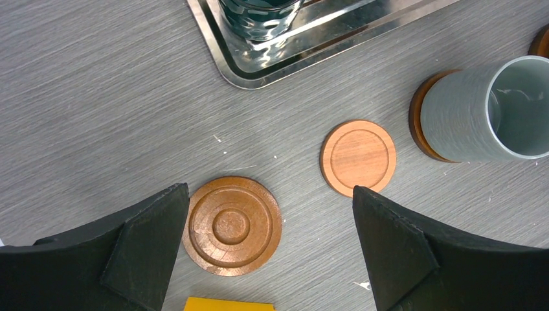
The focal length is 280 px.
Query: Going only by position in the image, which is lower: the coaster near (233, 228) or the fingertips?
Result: the coaster near (233, 228)
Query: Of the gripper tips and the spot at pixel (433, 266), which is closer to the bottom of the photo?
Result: the spot at pixel (433, 266)
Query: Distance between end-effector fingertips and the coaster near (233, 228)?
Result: 0.174 metres
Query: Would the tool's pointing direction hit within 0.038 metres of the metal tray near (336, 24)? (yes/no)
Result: no
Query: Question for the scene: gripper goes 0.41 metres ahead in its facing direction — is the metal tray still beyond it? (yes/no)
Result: no
